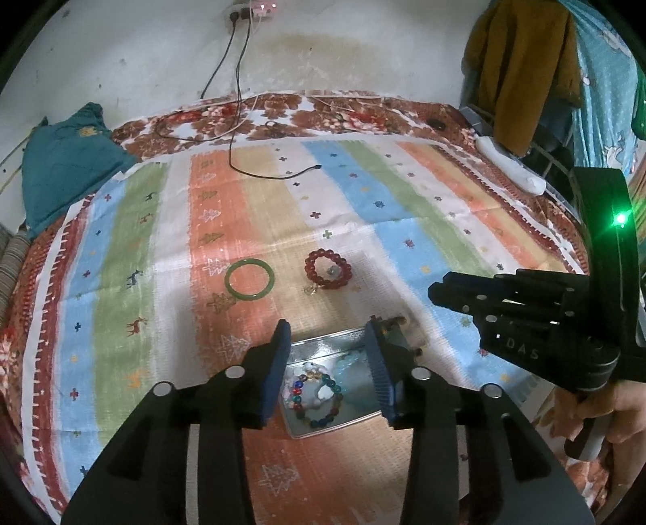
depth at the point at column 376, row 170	61 cm.
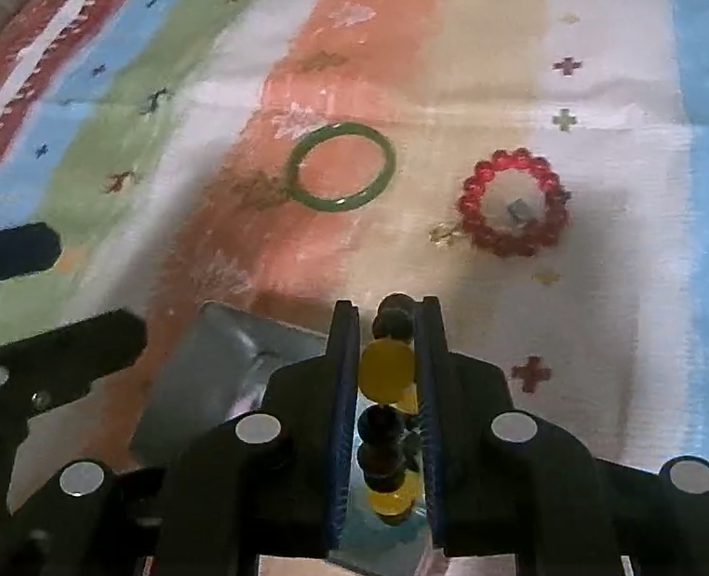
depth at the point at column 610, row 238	30 cm.
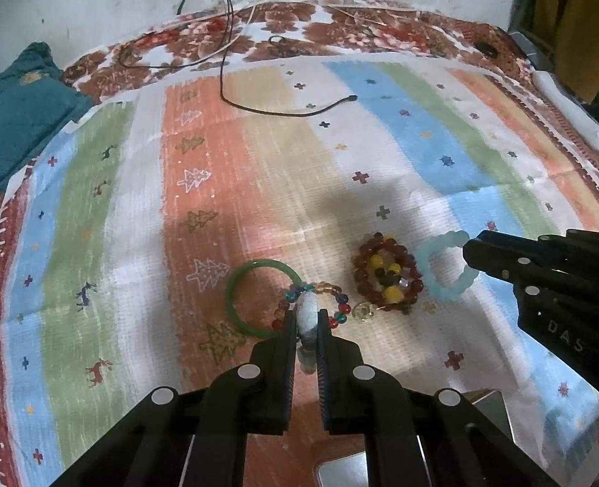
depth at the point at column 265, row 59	49 cm.
